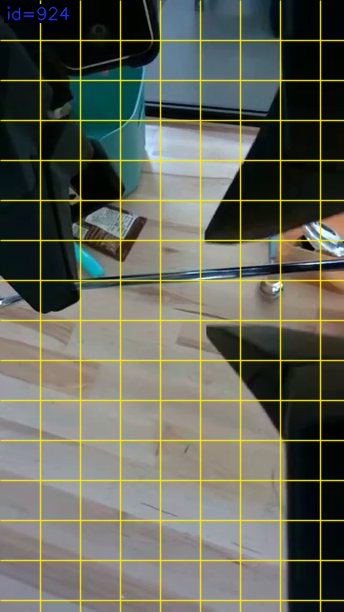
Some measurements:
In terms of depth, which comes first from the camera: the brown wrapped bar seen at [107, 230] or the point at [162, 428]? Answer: the point at [162, 428]
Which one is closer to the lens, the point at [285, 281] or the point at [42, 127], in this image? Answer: the point at [42, 127]
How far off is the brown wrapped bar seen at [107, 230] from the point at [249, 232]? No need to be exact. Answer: 38 cm
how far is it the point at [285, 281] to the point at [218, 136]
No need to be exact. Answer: 29 cm
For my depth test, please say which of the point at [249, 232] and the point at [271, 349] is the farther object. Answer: the point at [249, 232]
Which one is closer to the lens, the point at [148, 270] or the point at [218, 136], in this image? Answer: the point at [148, 270]
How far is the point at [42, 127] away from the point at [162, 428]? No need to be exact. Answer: 29 cm
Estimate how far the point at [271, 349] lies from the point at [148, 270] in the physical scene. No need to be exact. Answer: 36 cm
